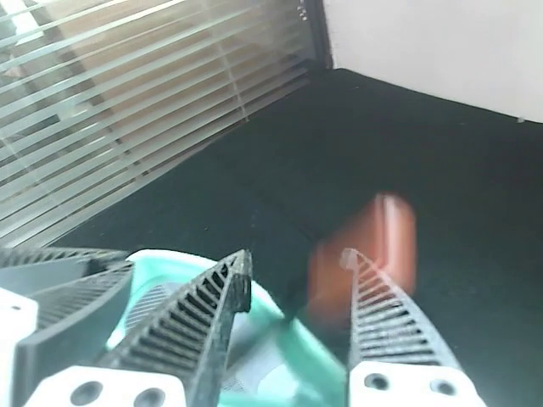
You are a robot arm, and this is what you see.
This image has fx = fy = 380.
Operator: How far does the camera sit from point 185,28?
1: 928 millimetres
2: 421 millimetres
3: 625 millimetres
4: 284 millimetres
Robot: 3
Operator: Depth-wise, point 450,317 or point 276,115: which comes first?
1: point 276,115
2: point 450,317
Robot: 2
Operator: How far off is point 504,242 from whoever took this picture?
1: 59 millimetres
2: 203 millimetres
3: 110 millimetres
4: 377 millimetres
Robot: 4
Operator: Next: point 437,296 or point 249,198, which is closer to the camera?
1: point 437,296
2: point 249,198
Robot: 1
Operator: I'd like to know the distance between point 249,198 and point 486,50.
1: 362 millimetres
2: 236 millimetres
3: 100 millimetres
4: 154 millimetres
Robot: 1
Operator: What's the range from the camera to point 486,50?
1: 494 millimetres
2: 995 millimetres
Robot: 1
